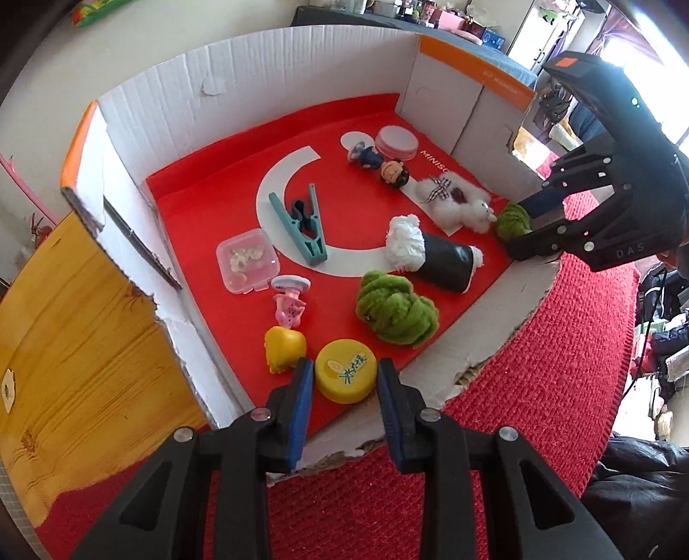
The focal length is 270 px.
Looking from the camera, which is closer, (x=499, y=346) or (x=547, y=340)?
(x=499, y=346)

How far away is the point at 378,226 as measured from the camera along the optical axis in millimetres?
176

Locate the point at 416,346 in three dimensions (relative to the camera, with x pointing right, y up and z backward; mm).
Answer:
(36, -25, -130)

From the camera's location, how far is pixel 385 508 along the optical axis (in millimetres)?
112

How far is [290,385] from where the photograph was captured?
97mm

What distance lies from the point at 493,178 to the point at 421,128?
93 millimetres

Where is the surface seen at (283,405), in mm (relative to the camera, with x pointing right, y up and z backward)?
(-21, -37, -85)

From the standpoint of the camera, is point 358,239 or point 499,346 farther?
point 358,239

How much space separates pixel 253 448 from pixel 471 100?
11.00 inches

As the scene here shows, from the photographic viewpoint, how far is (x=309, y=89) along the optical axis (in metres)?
0.166

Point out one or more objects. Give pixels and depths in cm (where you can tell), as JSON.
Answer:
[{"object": "red mat", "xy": [560, 366], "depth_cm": 15.8}, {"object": "cardboard box", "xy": [241, 73]}, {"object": "yellow round cap", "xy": [346, 376], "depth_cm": 11.8}, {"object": "black-and-white roll", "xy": [435, 254], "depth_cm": 14.7}, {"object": "clear small case", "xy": [246, 261]}, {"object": "yellow toy", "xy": [284, 347], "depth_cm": 11.9}]

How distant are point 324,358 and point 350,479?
7.0 cm

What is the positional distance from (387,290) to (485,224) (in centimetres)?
11.1

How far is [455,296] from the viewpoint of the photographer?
0.518 ft

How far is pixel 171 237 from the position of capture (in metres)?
0.152

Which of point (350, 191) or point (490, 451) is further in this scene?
point (350, 191)

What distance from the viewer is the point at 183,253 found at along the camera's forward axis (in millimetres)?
149

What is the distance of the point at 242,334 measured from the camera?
0.137m
